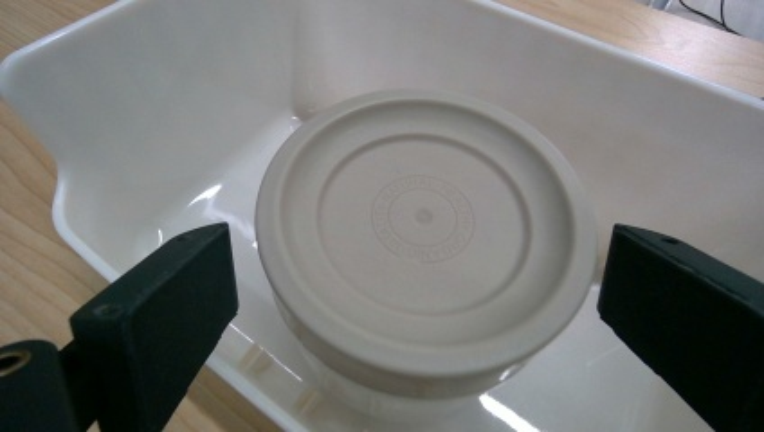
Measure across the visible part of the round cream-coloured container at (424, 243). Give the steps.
Actual size ≈ 7.7 cm
Edge pixels: (304, 123), (534, 352)
Apparent size = √((534 - 304)² + (352 - 123)²) = 325 px
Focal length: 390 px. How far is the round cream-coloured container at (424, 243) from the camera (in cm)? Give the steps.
Distance = focal length · actual size / apparent size = 390 · 7.7 / 325 = 9.2 cm
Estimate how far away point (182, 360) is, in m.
0.07
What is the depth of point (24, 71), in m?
0.12
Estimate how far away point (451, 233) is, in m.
0.09
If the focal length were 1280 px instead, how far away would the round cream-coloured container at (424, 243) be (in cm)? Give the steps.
Distance = focal length · actual size / apparent size = 1280 · 7.7 / 325 = 30.3 cm
